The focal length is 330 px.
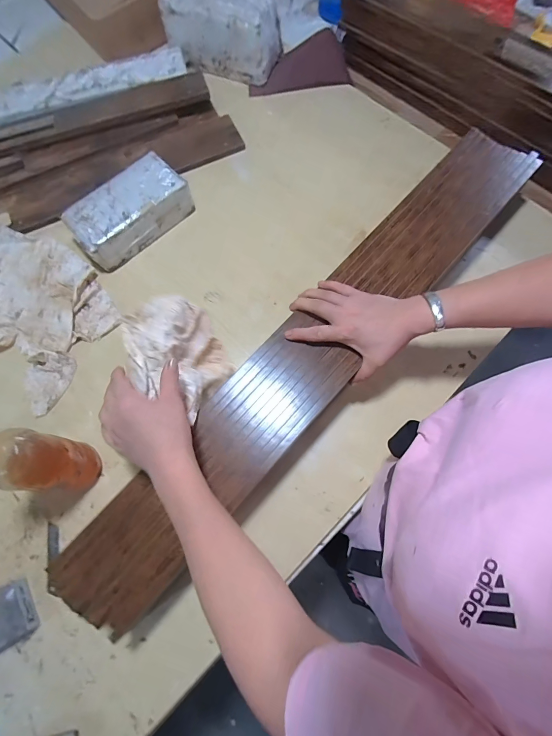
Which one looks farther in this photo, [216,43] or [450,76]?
[216,43]

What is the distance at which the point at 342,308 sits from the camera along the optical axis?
0.444 m

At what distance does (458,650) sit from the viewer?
0.176 metres

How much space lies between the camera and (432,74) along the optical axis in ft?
2.166

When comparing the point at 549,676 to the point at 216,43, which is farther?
the point at 216,43

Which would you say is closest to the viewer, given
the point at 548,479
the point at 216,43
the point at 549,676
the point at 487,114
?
the point at 549,676

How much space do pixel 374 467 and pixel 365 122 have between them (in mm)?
665

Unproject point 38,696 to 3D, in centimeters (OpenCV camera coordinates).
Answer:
(-31.5, 43.9, 38.1)

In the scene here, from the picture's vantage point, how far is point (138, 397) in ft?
1.109

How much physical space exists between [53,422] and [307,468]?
0.414 metres

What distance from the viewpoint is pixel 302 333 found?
446 millimetres

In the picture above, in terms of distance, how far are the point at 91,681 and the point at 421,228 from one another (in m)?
0.790

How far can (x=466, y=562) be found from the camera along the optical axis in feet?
0.666

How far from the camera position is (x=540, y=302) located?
36.5cm

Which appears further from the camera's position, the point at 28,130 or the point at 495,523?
the point at 28,130

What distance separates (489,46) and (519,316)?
20.53 inches

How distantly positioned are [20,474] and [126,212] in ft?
1.427

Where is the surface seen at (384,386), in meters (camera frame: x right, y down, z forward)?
(0.176, 0.038, 0.532)

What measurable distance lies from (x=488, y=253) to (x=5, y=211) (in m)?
0.884

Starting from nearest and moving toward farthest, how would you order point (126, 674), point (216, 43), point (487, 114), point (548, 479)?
point (548, 479) < point (126, 674) < point (487, 114) < point (216, 43)

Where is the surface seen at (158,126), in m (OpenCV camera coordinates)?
(-0.229, -0.459, 0.685)

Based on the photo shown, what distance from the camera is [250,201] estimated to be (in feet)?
2.150

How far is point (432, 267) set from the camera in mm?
495
